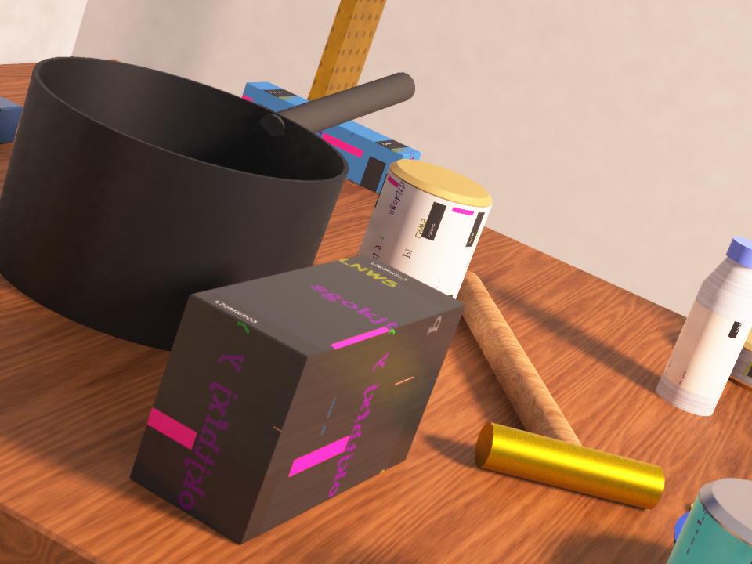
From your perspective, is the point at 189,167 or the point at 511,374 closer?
the point at 189,167

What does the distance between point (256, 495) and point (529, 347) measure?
469 millimetres

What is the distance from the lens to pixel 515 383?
39.36 inches

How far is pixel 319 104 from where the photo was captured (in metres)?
1.08

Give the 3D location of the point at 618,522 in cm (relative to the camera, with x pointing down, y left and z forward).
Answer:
(13.8, -13.9, 89.3)

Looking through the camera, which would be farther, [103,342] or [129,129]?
[129,129]

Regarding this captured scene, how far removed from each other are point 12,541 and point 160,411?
92mm

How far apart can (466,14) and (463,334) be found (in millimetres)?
3035

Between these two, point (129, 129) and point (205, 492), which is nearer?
point (205, 492)

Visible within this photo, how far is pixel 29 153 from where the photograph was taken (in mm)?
904

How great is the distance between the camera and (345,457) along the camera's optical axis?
785 millimetres

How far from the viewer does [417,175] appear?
40.79 inches

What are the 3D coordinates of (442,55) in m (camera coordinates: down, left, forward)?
(-0.596, -0.176, 4.099)

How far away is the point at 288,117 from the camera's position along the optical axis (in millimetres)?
1044

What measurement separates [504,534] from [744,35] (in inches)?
124.76

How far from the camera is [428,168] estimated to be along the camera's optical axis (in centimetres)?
106.5

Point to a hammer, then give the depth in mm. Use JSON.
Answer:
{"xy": [544, 420], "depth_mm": 944}

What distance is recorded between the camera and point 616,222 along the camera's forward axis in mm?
3988

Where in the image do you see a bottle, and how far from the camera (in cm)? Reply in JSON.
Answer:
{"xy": [711, 334], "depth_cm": 111.2}
